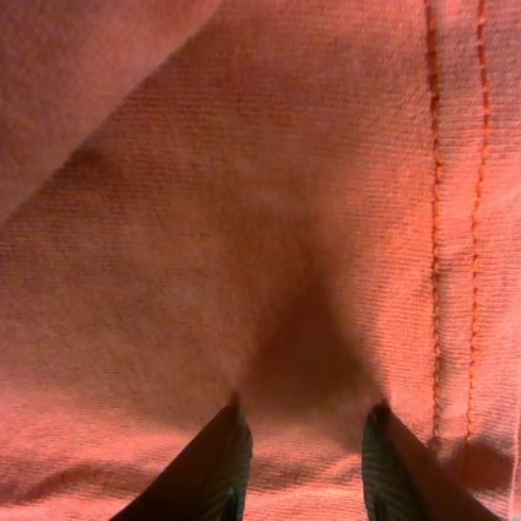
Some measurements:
lateral delta fingertips to the cloth near column 319, row 207
Tell me briefly.
Answer: Roughly 0.3 centimeters to the right.
How far ahead of your fingertips is the cloth near column 319, row 207, counting only the way the gripper faces? Tell me briefly.
Answer: 0.5 centimeters forward.
